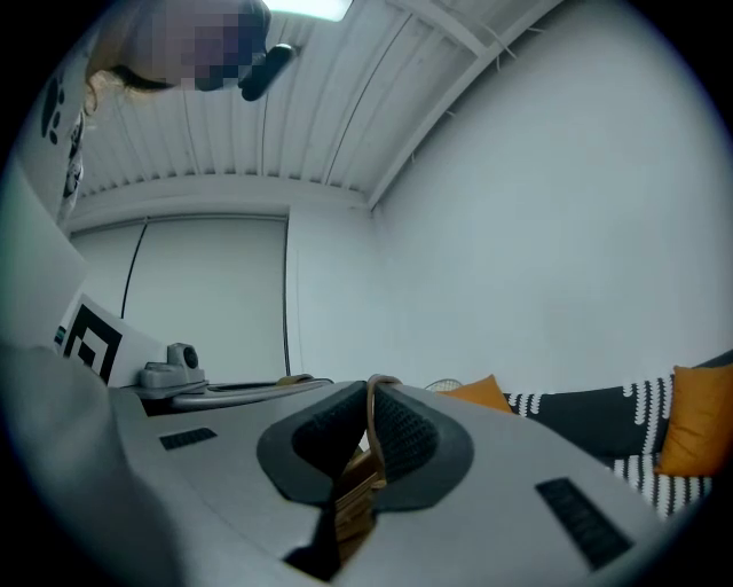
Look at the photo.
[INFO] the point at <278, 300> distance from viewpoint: 1.71m
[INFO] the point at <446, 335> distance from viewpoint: 1.33m
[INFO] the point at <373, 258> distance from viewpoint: 2.09m
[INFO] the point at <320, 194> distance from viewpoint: 1.96m
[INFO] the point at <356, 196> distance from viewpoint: 2.20m
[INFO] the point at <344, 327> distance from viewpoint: 1.67m
